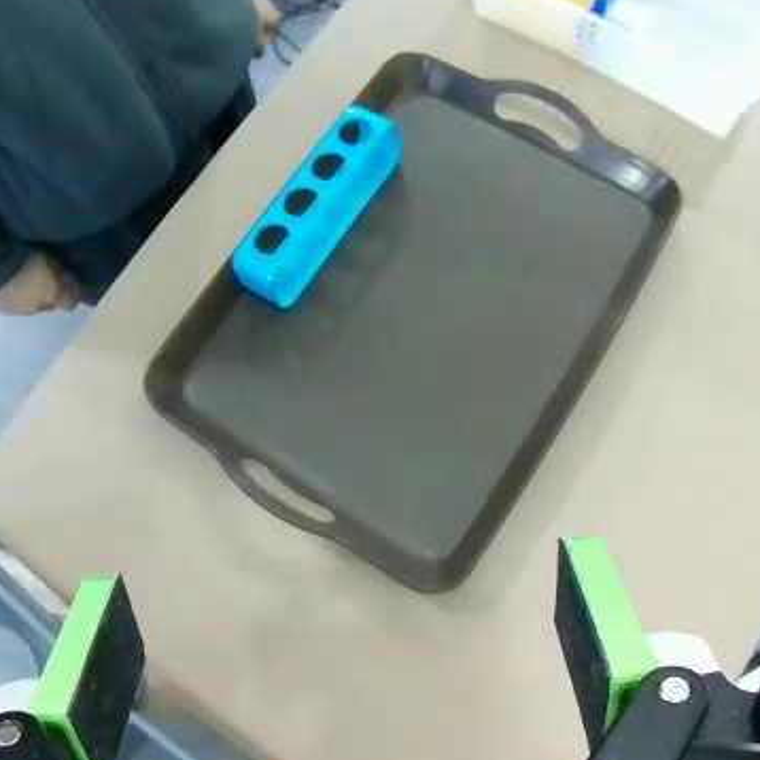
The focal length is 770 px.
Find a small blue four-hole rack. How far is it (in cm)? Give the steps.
Pixel: (315, 209)
Edges: (252, 293), (385, 117)
Size in the image = sqrt((385 - 252)^2 + (293 - 117)^2) = 221 px
Physical size: about 17.8 cm
Depth = focal length * physical size / size in the image = 770 * 17.8 / 221 = 62.0 cm
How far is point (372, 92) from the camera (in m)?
0.646
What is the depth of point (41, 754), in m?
0.088
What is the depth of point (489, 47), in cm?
67.3
